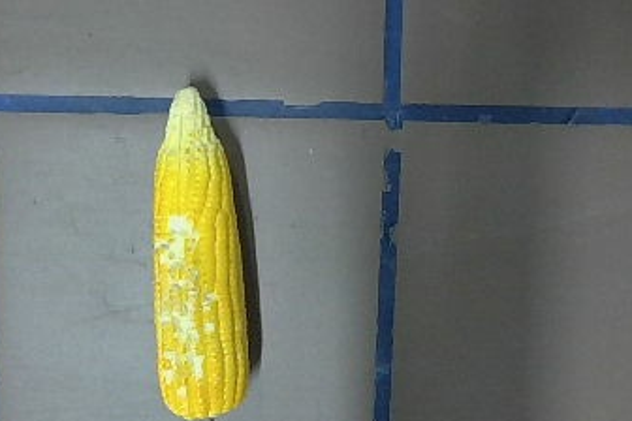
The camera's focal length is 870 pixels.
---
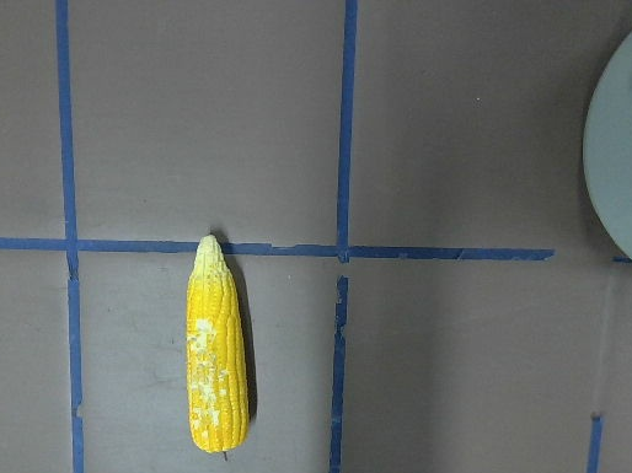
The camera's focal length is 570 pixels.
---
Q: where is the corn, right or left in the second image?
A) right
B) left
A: B
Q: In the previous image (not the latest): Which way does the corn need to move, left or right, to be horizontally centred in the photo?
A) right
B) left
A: A
